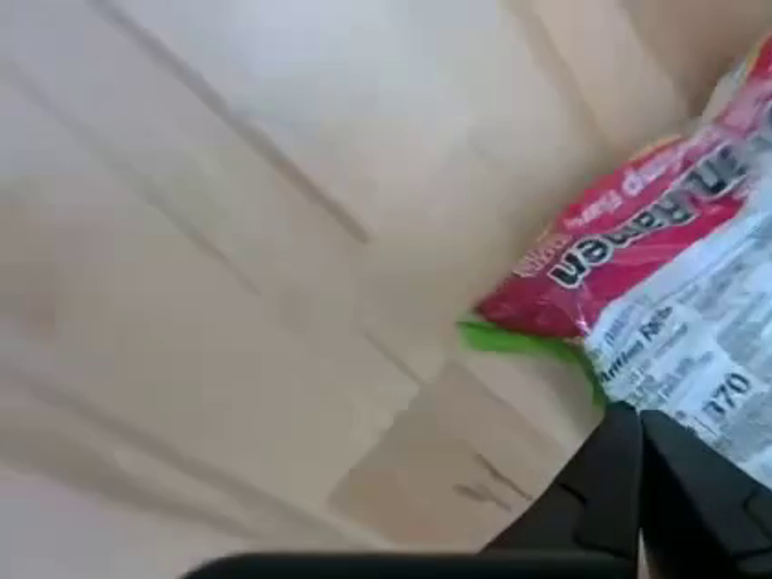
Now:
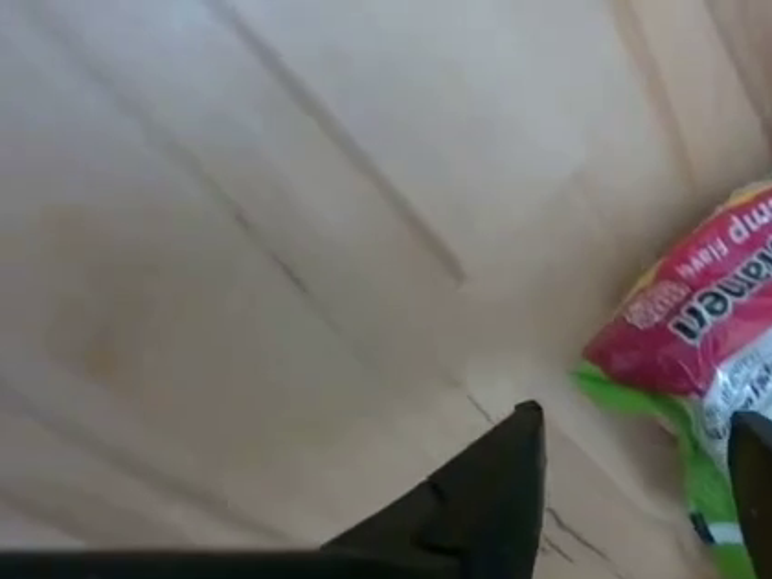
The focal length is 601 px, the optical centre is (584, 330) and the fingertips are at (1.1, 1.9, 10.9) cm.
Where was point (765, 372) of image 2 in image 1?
[658, 317]
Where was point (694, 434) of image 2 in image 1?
[587, 379]
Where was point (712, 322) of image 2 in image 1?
[590, 268]
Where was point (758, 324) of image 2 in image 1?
[642, 269]
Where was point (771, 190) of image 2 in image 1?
[669, 142]
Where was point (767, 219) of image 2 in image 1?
[663, 170]
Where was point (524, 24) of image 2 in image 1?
out of view
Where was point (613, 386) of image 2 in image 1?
[500, 333]
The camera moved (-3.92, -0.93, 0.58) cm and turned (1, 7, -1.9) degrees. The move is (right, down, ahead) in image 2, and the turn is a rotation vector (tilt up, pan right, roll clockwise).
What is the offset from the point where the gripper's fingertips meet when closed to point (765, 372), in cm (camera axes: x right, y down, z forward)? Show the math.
In image 1: (658, 317)
Lens distortion: small
Without the rotation = (658, 317) rotated by (-1, -7, 1.9) degrees = (584, 329)
Shift in x = 584 − 765 = -181 px
Pixels from centre = 584 − 584 = 0 px
Depth = (focal length × move right − pixels from centre × move ahead) / shift = (601 × (-3.92) − 0 × 0.58) / (-181) = (-2355.92 − 0) / (-181) = -2355.92 / (-181) = 13.0 cm
Right of the camera = (x − centre x) × depth / focal length = (765 − 584) × 13.0 / 601 = 3.9 cm
Down from the camera = (y − centre y) × depth / focal length = (372 − 330) × 13.0 / 601 = 0.9 cm
Offset = (right, down, depth) − fingertips = (3.9, 0.9, 13.0) − (1.1, 1.9, 10.9) = (2.8, -1.0, 2.1) cm
Would closing now pinch that exact spot? no
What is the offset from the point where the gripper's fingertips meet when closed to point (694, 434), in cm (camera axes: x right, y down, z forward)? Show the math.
In image 1: (587, 379)
Lens distortion: small
Without the rotation = (587, 379) rotated by (-1, -7, 1.9) degrees = (511, 389)
Shift in x = 511 − 694 = -183 px
Pixels from centre = 511 − 584 = -73 px
Depth = (focal length × move right − pixels from centre × move ahead) / shift = (601 × (-3.92) − (-73) × 0.58) / (-183) = (-2355.92 − (-42.34)) / (-183) = -2313.58 / (-183) = 12.6 cm
Right of the camera = (x − centre x) × depth / focal length = (694 − 584) × 12.6 / 601 = 2.3 cm
Down from the camera = (y − centre y) × depth / focal length = (434 − 330) × 12.6 / 601 = 2.2 cm
Offset = (right, down, depth) − fingertips = (2.3, 2.2, 12.6) − (1.1, 1.9, 10.9) = (1.2, 0.3, 1.7) cm
Would closing now pinch that exact spot? no
